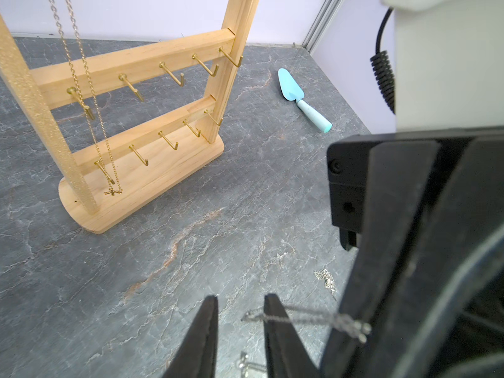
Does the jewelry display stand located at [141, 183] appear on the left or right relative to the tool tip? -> left
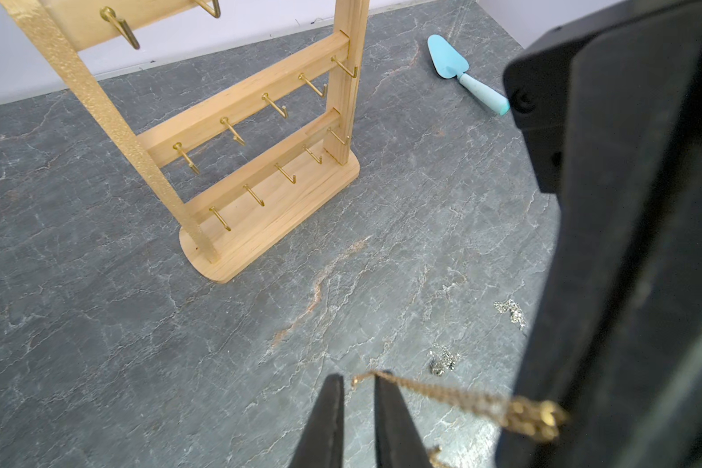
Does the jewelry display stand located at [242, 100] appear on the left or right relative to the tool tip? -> left
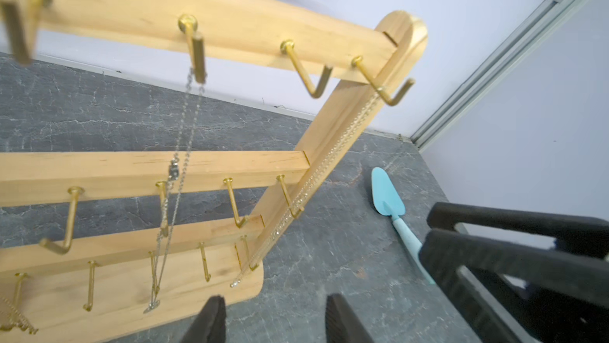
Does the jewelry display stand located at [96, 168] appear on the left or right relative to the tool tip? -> left
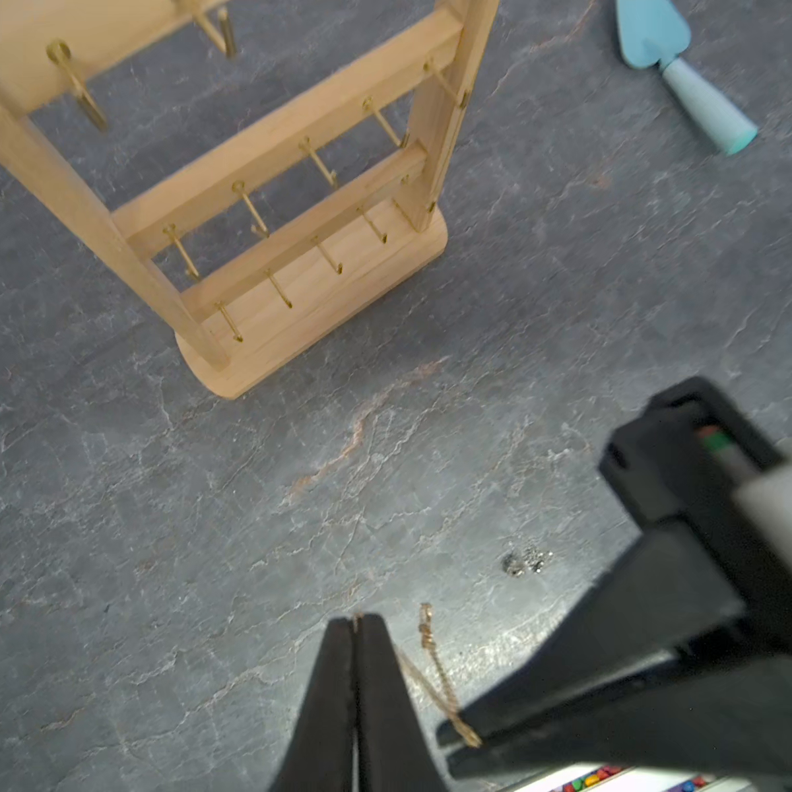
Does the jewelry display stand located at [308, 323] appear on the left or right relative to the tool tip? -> left
